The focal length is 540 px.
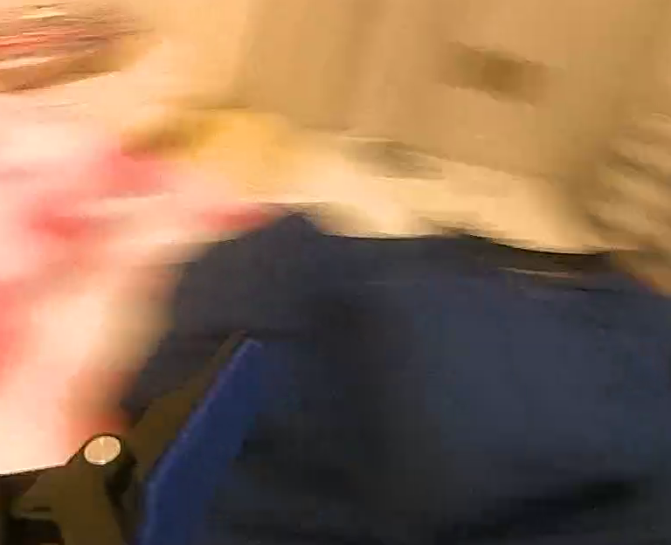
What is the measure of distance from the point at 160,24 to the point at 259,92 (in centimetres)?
25.5

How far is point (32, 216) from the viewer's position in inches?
12.08

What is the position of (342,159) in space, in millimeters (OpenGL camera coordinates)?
(10, 203, -964)

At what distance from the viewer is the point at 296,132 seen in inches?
40.46

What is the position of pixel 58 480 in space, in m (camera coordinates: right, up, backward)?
(-0.046, -0.034, -0.074)

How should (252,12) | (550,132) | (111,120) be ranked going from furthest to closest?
(550,132)
(252,12)
(111,120)

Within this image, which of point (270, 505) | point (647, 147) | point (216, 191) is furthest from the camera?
point (647, 147)

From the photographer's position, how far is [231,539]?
7.32 inches

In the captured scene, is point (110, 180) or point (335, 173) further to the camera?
point (335, 173)

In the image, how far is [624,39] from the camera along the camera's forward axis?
3.081 feet

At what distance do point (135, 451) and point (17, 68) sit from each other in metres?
0.775

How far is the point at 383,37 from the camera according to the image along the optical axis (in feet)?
3.234

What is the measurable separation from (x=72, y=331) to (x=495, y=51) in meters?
0.969

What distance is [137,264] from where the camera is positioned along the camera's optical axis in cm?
34.6

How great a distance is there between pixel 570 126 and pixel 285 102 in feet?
2.000

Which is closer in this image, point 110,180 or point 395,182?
point 110,180

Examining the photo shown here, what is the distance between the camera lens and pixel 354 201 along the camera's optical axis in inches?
33.08

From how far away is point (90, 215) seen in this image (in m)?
0.345

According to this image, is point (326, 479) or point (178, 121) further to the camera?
point (178, 121)

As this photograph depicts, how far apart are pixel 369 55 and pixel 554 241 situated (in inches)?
20.12

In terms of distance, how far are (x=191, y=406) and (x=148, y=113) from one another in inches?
31.15

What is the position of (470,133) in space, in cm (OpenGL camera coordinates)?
(27.9, 29.1, -107.9)

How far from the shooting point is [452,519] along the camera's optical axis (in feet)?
0.633
